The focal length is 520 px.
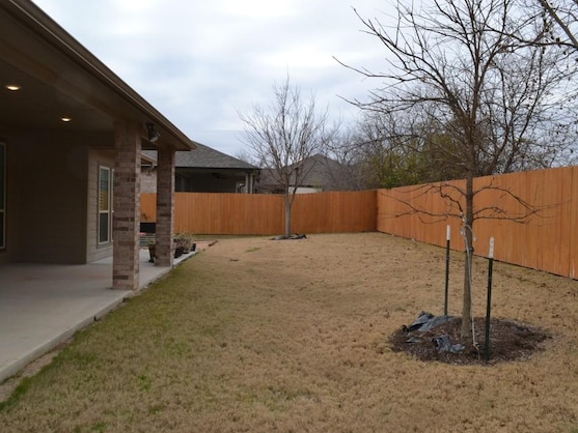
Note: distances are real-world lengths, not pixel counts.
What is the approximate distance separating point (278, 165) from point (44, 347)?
1829cm

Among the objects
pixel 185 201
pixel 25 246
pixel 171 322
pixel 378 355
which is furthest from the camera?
pixel 185 201

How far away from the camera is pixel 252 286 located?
362 inches

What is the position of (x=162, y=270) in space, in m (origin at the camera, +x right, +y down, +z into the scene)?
(-2.45, 1.06, 10.05)

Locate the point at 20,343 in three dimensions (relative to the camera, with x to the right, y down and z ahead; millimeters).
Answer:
(-2472, 1169, 4749)

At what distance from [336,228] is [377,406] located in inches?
781

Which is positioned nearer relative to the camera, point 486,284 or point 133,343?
point 133,343

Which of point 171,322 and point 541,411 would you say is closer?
point 541,411

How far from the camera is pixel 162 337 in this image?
18.1ft

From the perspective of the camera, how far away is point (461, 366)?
185 inches

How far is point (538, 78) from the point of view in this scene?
46.3ft

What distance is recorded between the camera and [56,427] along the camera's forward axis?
3314mm

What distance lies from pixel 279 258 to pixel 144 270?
459 centimetres

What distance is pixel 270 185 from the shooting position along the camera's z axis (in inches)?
1242

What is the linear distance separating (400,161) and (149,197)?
458 inches

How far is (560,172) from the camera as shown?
29.6 feet

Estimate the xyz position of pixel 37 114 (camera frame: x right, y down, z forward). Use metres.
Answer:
(-4.02, -1.63, 8.26)

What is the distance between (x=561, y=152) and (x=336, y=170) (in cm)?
2226

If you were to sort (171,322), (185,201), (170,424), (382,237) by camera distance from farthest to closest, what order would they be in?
(185,201), (382,237), (171,322), (170,424)

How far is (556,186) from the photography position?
912 cm

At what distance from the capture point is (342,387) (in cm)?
421

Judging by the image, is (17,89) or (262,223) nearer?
(17,89)

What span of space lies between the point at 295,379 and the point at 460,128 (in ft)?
12.6
